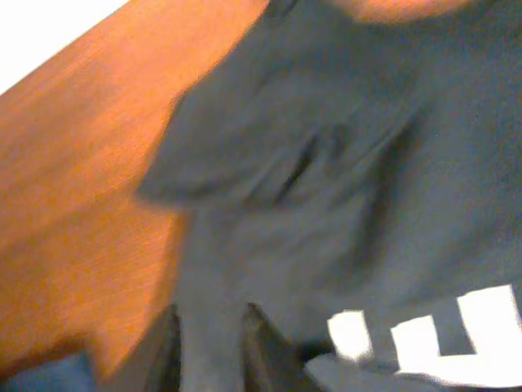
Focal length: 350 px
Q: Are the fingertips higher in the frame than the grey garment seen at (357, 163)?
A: no
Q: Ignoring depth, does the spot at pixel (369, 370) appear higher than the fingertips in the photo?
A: no
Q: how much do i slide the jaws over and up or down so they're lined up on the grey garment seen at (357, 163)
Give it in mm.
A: right 81, up 1
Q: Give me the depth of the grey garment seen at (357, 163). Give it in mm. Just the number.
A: 198
